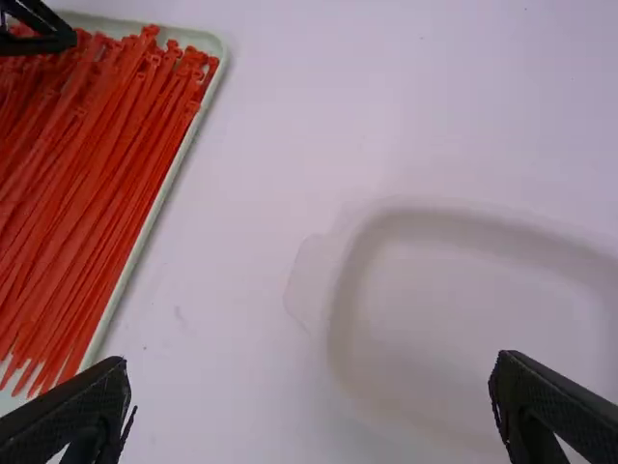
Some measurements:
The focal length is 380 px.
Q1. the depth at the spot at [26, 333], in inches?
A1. 11.2 inches.

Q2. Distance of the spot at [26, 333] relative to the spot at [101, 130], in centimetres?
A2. They're about 17.6 centimetres apart.

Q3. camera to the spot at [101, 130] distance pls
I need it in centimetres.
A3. Looks like 33.3 centimetres.

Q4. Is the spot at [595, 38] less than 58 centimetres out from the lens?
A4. yes

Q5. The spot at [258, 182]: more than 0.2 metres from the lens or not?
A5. yes

